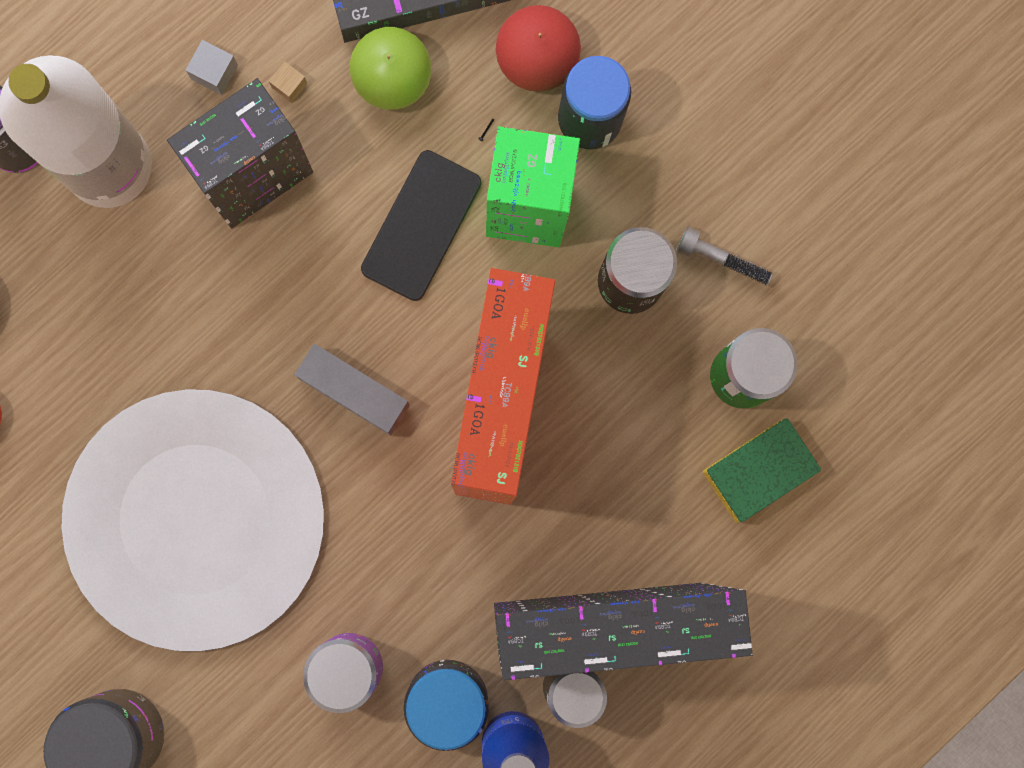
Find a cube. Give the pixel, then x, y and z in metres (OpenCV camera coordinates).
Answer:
(288, 82), at (-0.221, -0.297, 1.713)

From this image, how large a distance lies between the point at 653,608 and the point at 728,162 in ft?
1.75

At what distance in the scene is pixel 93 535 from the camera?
1.68 meters

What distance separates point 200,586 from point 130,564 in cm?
7.1

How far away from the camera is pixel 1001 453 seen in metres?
1.72

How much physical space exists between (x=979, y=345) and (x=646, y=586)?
1.345ft

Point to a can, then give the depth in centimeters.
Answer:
[637,270], 160.5 centimeters

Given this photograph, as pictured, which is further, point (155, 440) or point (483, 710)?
point (155, 440)

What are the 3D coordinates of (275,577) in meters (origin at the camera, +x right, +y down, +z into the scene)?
(-0.229, 0.188, 1.683)

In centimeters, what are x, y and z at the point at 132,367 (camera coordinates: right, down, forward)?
(-37.4, -1.6, 171.0)

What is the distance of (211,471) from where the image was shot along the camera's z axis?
66.84 inches

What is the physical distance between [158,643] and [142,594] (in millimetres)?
50

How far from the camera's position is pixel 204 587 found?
1.69 meters

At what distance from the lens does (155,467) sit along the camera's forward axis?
1.70 meters

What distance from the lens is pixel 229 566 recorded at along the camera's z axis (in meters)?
1.69

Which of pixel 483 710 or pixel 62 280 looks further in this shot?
pixel 62 280

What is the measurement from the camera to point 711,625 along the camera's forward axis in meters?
1.41

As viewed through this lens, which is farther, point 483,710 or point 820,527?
point 820,527

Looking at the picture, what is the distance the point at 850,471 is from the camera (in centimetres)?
171.4
